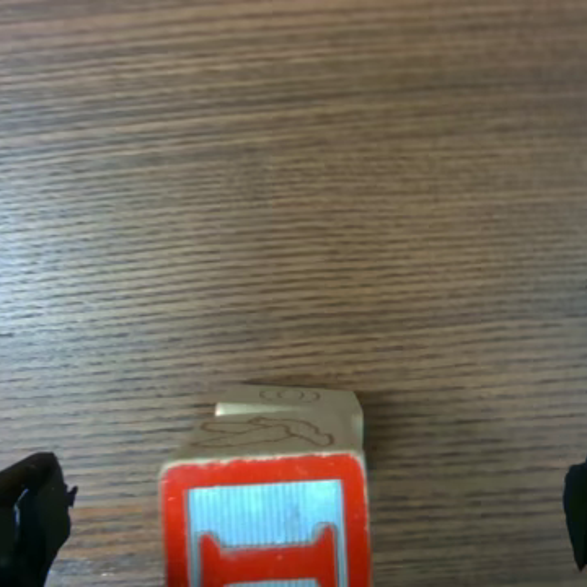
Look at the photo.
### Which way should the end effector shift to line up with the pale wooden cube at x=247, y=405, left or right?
Left.

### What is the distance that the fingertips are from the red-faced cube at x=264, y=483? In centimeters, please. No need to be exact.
2 cm.

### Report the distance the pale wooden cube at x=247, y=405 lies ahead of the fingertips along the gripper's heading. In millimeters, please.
16 mm.

